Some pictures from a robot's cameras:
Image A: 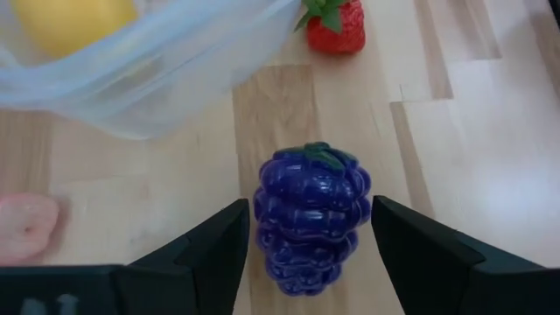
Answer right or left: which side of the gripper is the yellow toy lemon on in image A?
left
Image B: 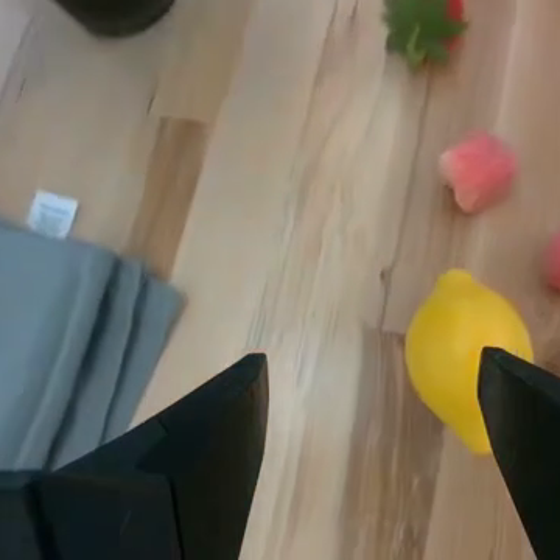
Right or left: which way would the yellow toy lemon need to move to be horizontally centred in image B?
left
